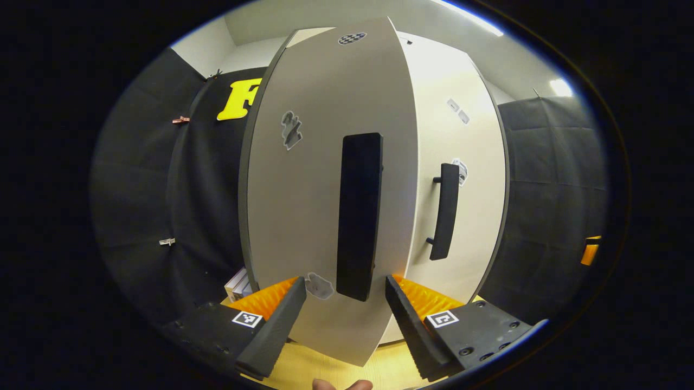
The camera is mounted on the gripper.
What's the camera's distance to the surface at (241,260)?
The camera is 687 millimeters from the surface at (241,260).
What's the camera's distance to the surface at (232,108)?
The camera is 651 millimeters from the surface at (232,108).
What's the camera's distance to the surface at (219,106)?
The camera is 625 millimeters from the surface at (219,106).
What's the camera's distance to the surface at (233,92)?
The camera is 646 millimeters from the surface at (233,92).
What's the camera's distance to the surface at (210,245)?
The camera is 632 millimeters from the surface at (210,245).
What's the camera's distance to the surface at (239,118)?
The camera is 668 millimeters from the surface at (239,118).
